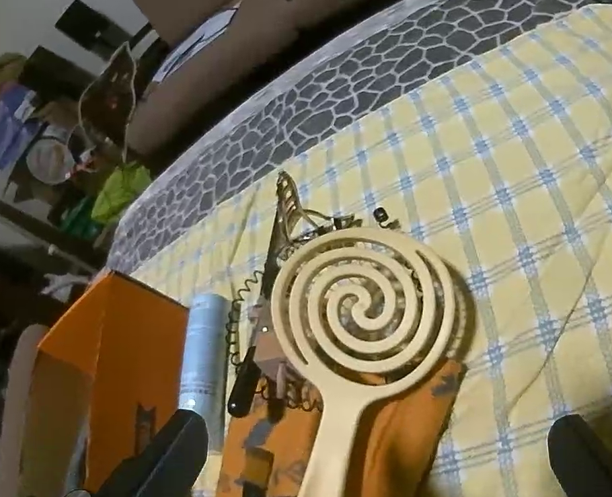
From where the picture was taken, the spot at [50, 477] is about 14 in away.
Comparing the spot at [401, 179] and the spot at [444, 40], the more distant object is the spot at [444, 40].
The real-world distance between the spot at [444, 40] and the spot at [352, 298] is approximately 11 in.
